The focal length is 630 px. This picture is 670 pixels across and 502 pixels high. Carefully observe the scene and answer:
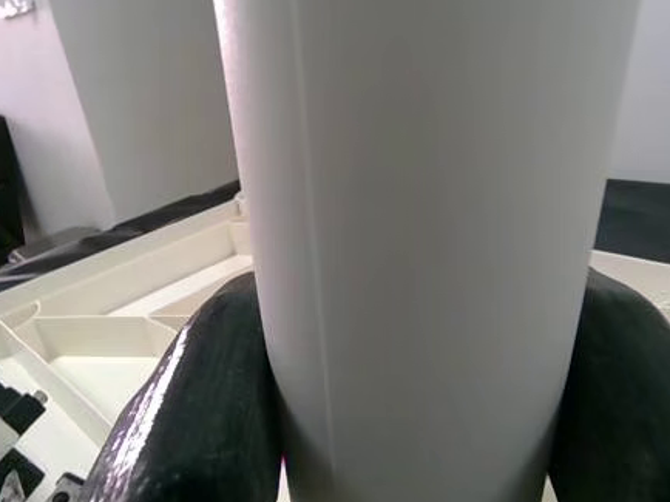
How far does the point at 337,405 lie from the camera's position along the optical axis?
0.06m

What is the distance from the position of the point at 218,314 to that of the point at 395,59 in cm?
3.5

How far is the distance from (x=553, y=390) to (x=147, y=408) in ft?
0.14

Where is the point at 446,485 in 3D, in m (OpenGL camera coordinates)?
(0.012, -0.025, -0.066)

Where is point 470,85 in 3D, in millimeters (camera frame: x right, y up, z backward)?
(11, 14, -52)

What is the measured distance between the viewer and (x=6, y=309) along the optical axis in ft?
1.59

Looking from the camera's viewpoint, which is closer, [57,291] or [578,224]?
[578,224]

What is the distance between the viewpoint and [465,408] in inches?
2.43

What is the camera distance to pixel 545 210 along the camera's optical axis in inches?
2.19

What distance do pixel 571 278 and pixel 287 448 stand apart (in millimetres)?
37

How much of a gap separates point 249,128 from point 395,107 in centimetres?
1.5

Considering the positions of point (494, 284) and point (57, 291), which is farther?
point (57, 291)

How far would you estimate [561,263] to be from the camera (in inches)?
2.30

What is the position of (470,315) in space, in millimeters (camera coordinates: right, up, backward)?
(12, -6, -57)

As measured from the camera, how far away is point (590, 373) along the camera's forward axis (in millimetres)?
65

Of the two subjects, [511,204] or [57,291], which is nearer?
[511,204]

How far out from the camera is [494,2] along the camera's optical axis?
51 millimetres

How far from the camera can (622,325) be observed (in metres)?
0.07

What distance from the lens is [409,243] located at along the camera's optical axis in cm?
5.5

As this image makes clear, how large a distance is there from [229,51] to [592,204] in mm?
37
